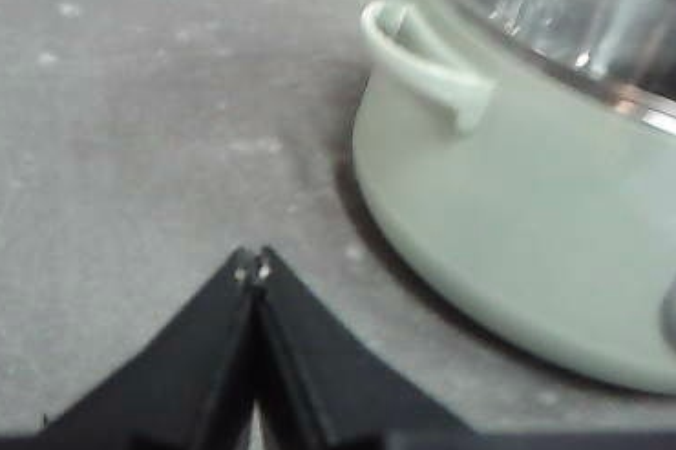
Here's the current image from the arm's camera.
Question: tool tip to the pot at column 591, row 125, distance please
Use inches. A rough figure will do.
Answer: It's 8 in.

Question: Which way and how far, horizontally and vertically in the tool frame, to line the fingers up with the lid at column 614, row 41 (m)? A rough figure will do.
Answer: It's 0.20 m to the right and 0.06 m down in the gripper's frame.

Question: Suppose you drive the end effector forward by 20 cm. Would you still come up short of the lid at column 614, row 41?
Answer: yes

